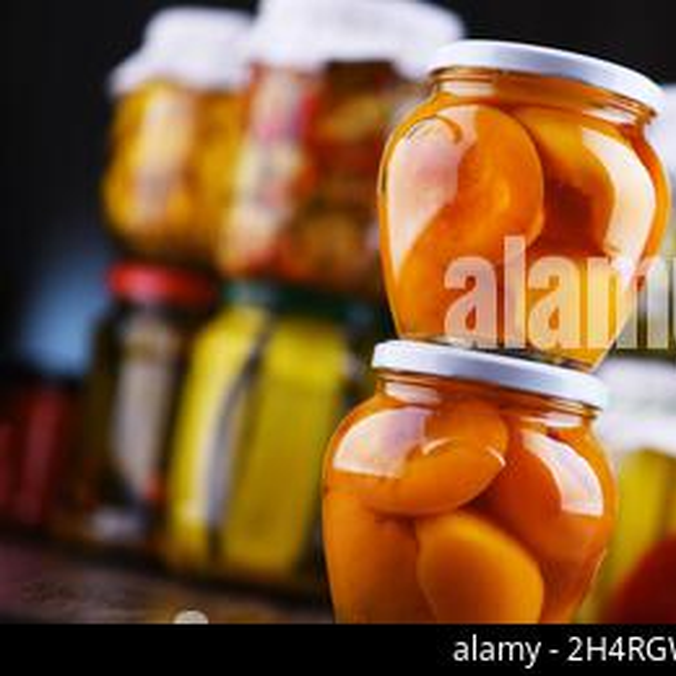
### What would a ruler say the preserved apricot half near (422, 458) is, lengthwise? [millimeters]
Around 59 mm long.

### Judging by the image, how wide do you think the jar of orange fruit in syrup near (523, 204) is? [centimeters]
10 cm wide.

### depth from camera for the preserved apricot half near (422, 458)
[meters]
I'd say 0.90 m.

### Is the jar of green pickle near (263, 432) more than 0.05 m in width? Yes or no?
yes

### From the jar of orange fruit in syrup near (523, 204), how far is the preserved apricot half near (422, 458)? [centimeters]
Roughly 9 cm.

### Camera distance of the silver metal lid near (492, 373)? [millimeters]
I'd estimate 913 mm.

